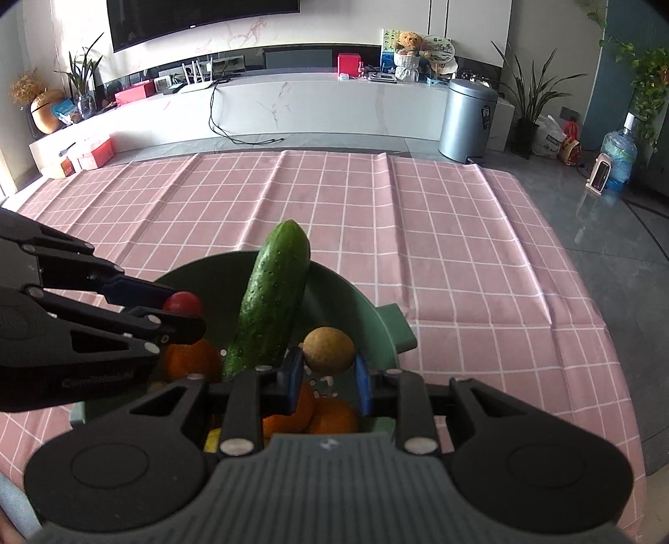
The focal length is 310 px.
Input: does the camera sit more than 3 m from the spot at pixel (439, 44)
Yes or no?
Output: No.
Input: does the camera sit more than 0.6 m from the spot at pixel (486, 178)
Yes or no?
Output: No.
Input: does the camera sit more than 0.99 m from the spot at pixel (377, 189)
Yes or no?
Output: No.
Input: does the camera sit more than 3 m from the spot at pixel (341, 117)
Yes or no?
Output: No.
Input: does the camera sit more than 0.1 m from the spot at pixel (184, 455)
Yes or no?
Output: No.
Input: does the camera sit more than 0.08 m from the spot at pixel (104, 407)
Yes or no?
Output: Yes.
